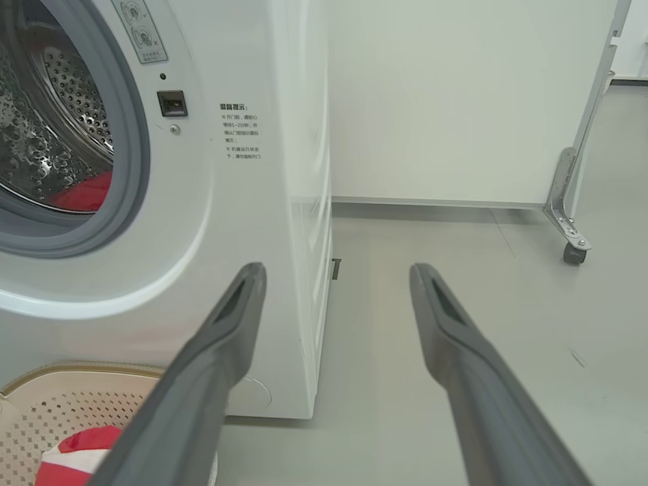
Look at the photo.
Between the spot at pixel x=113, y=301 and the spot at pixel x=323, y=410, the one closer to the camera is the spot at pixel x=113, y=301.
Given the spot at pixel x=643, y=174 and the spot at pixel x=388, y=147, the farther one from the lens is the spot at pixel x=643, y=174.
The spot at pixel x=60, y=469 is at a depth of 444 millimetres.
The camera sees the spot at pixel x=31, y=95 at a depth of 645 millimetres.
Looking through the camera, the spot at pixel x=428, y=58 is about 857 millimetres away.
